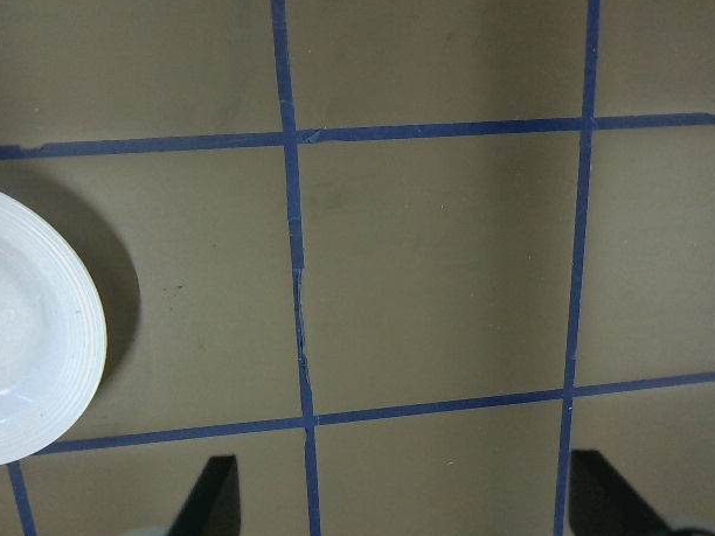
The spot at pixel (172,101) has a depth from the camera of 39.2 cm.
The camera is separated from the spot at pixel (601,434) by 51.4 cm.
Checking the spot at pixel (490,152) against the spot at pixel (640,355), the farther from the camera turns out to be the spot at pixel (640,355).
The distance between the camera and the spot at pixel (125,188) comes out to 40.3 cm.
The spot at pixel (41,382) lies at roughly 41.1 cm from the camera.
The distance separating the spot at pixel (172,101) and the spot at pixel (125,188) is roughly 7.3 cm.
Seen from the camera, the spot at pixel (19,444) lies at a depth of 41.0 cm.
